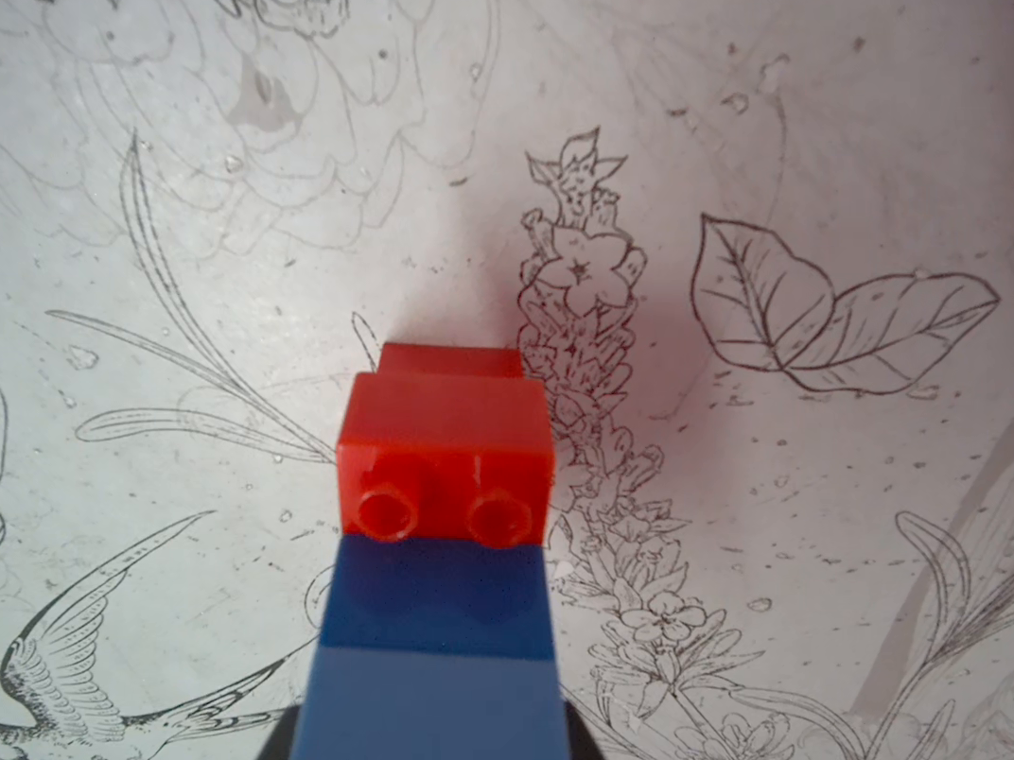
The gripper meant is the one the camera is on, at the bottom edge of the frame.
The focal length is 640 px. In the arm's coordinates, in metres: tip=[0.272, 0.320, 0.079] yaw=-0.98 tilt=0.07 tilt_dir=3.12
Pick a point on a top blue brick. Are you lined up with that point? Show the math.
Top blue brick: at (438, 596)
Where the gripper would land: (431, 744)
Gap right in the picture: about 0.001 m
Gap up in the picture: about 0.022 m
Picture right, in the arm's axes = (cos(yaw), sin(yaw)) = (cos(-0.98), sin(-0.98)) = (0.557, -0.830)
Picture up, in the arm's axes = (-sin(yaw), cos(yaw)) = (0.830, 0.557)
Move = gap right * picture right + gap up * picture up = 0.001 * (0.557, -0.830) + 0.022 * (0.830, 0.557) = (0.019, 0.011) m
Goal = tip + move = (0.272, 0.320) + (0.019, 0.011) = (0.291, 0.331) m
Length of the move = sqrt(0.019^2 + 0.011^2) = 0.022 m
Lined up (within 0.02 m)? 0.022 >= 0.02, so no
